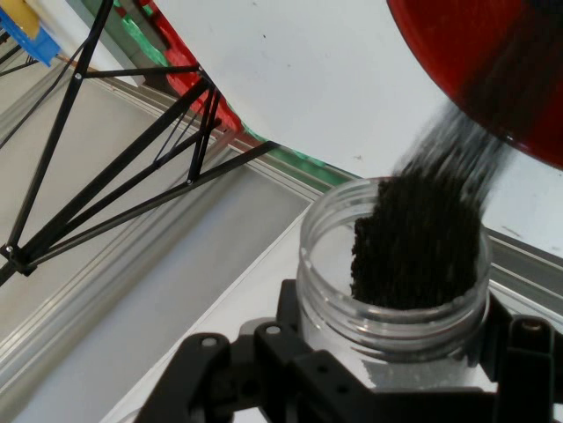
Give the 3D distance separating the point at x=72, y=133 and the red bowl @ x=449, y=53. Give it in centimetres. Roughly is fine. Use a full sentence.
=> The red bowl @ x=449, y=53 lies at a distance from the point at x=72, y=133 of about 191 cm.
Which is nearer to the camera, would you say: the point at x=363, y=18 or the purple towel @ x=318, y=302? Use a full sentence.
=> I can't find the purple towel in this picture.
